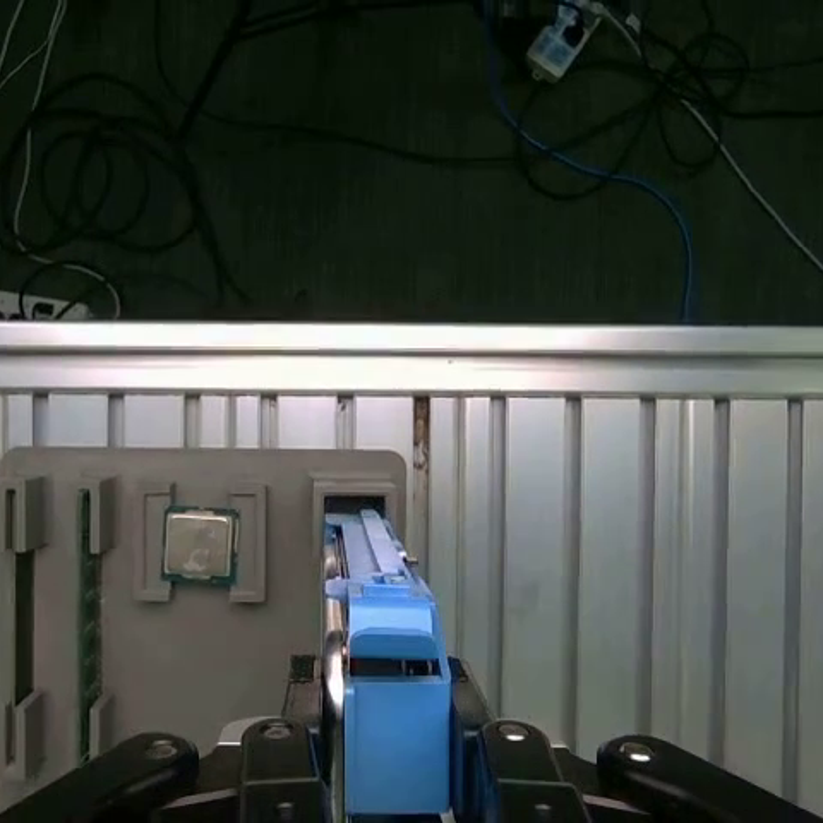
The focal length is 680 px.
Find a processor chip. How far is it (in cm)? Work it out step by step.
Pixel: (201, 535)
Edges: (198, 579), (202, 507)
Span in pixels = sqrt((202 - 198)**2 + (579 - 507)**2) = 72 px
Actual span ~ 3.6 cm
Distance from the camera = focal length * actual span / span in pixels = 680 * 3.6 / 72 = 34.0 cm
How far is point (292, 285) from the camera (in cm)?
119.0
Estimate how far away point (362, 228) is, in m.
1.192
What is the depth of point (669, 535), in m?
0.359
